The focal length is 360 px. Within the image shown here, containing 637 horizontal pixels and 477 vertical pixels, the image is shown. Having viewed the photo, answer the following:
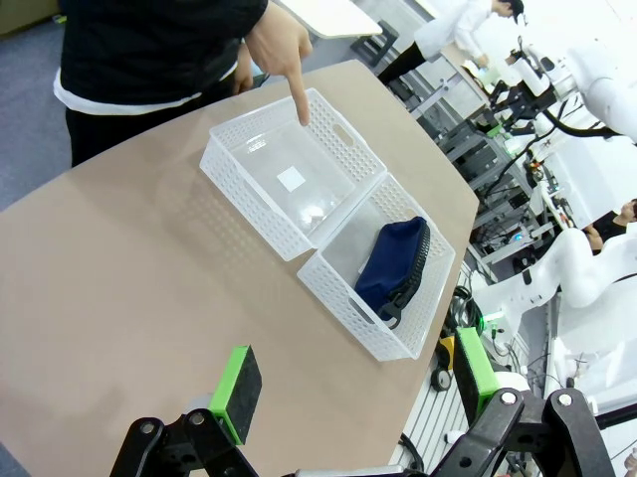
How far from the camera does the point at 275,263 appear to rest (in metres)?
0.508

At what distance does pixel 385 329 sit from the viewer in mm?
476

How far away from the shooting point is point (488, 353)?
3.034 feet

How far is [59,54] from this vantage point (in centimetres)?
137.1

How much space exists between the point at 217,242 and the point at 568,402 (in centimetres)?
44.2

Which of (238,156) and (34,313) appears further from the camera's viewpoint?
(238,156)

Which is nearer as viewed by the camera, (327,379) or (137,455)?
(137,455)

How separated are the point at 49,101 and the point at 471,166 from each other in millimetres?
3014

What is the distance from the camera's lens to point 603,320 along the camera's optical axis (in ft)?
7.644

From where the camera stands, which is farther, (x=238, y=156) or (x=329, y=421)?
(x=238, y=156)

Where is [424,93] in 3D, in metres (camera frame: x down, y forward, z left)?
(-1.644, 3.604, -1.147)

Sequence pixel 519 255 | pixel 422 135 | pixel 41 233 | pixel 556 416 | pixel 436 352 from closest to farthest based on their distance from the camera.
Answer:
pixel 556 416 → pixel 41 233 → pixel 436 352 → pixel 422 135 → pixel 519 255

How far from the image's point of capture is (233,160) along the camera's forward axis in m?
0.448

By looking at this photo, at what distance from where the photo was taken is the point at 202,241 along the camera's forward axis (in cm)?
45.4

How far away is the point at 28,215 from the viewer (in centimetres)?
32.0

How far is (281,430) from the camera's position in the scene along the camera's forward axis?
0.398m

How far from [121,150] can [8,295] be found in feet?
0.813

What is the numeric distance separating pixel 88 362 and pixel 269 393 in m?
0.217

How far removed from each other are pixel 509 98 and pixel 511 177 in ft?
6.683

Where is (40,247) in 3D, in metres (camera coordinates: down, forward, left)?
(0.004, 0.318, 0.312)

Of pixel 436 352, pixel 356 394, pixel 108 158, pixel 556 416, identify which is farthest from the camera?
pixel 436 352

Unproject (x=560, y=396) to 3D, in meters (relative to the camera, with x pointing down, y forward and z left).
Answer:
(0.044, 0.081, -0.070)

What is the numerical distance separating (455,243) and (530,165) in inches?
80.54
